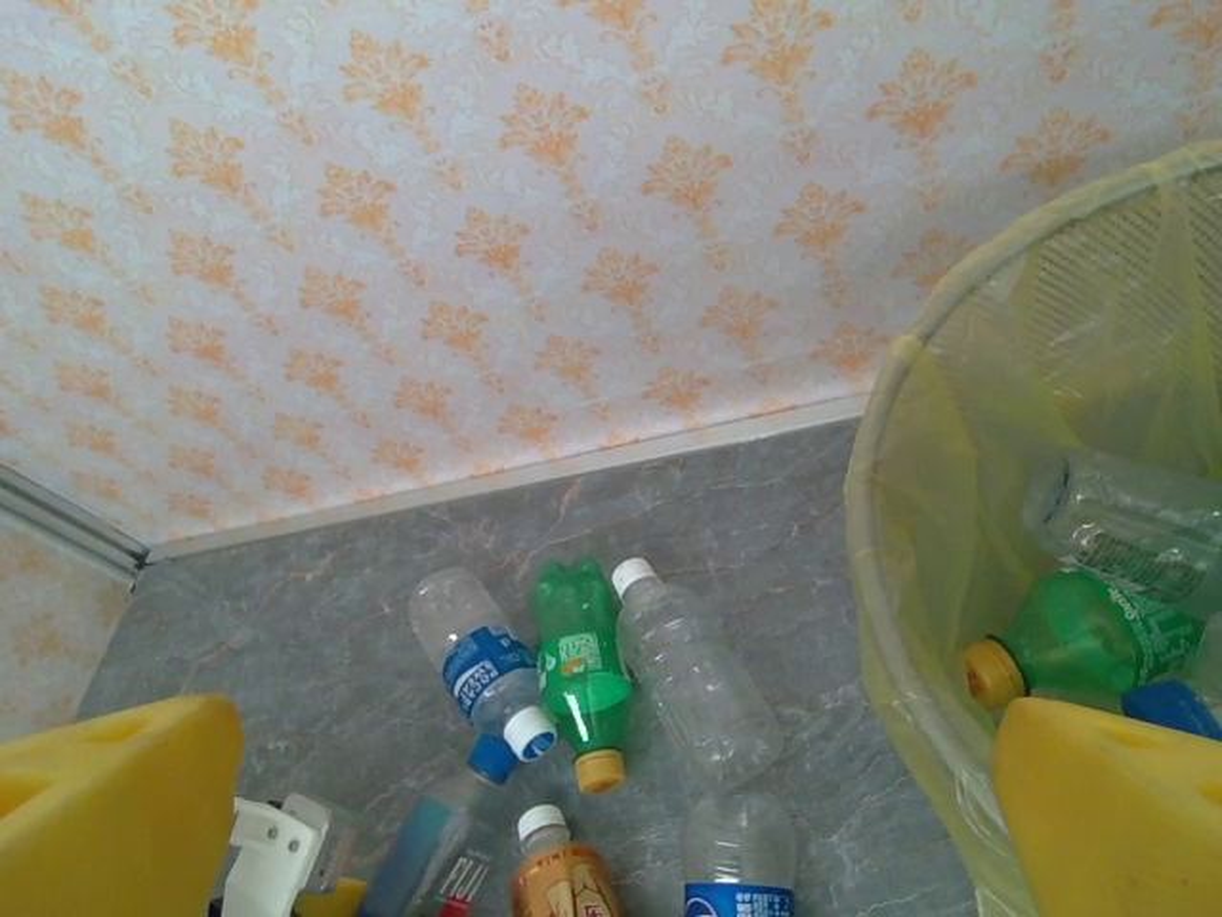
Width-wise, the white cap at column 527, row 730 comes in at 3 centimetres.
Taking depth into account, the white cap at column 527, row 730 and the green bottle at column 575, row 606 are 9 centimetres apart.
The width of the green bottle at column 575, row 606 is 5 centimetres.
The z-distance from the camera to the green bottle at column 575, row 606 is 52 centimetres.
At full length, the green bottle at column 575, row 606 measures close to 16 centimetres.
